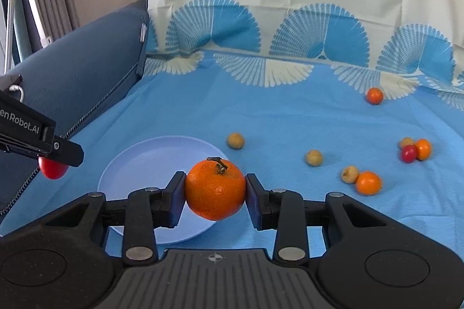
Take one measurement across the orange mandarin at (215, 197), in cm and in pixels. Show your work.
Real size ≈ 3.3 cm
Edge pixels: (215, 157), (215, 221)
Size in the image = 221 − 157 = 64 px
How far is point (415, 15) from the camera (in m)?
0.495
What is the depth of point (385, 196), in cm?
30.7
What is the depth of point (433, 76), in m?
0.524
